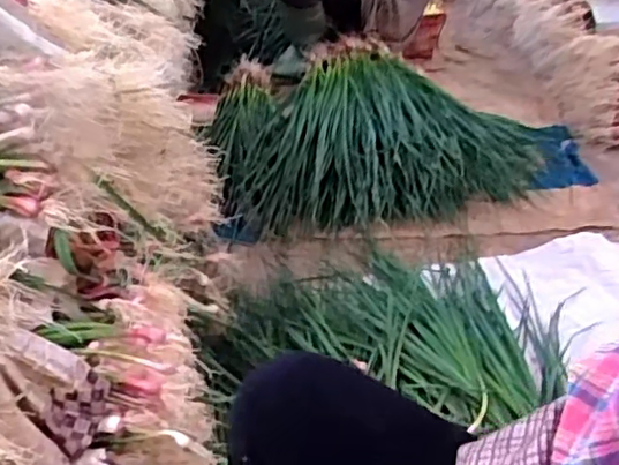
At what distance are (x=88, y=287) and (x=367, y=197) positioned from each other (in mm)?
737

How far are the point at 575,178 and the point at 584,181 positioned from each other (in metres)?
0.025

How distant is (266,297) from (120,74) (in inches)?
23.19

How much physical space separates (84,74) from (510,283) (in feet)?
2.896

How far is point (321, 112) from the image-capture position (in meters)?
1.566

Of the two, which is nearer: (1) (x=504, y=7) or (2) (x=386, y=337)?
(2) (x=386, y=337)

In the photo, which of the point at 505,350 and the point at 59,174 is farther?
the point at 505,350

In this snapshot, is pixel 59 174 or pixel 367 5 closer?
pixel 59 174

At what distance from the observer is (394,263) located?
4.293 ft

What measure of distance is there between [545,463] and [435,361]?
0.660 metres

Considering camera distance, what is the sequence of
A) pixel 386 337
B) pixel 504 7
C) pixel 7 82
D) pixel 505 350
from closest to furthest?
pixel 7 82 < pixel 386 337 < pixel 505 350 < pixel 504 7

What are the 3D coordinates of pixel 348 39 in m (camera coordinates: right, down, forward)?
(0.095, -0.467, 1.731)

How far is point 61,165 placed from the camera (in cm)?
68.3

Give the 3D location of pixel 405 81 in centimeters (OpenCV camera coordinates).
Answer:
(21.2, -33.5, 158.8)

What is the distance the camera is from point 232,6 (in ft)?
6.365

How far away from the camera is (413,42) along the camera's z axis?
1.903m

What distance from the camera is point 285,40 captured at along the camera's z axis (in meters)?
1.838

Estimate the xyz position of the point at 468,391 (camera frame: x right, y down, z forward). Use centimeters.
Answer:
(21.8, 21.8, 99.7)

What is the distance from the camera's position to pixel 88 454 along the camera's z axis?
0.652 meters

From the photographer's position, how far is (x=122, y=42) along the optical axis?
0.848m

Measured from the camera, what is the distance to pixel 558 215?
1447 millimetres

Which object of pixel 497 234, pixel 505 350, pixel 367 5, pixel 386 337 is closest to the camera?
pixel 386 337

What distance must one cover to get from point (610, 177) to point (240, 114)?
83.6 centimetres
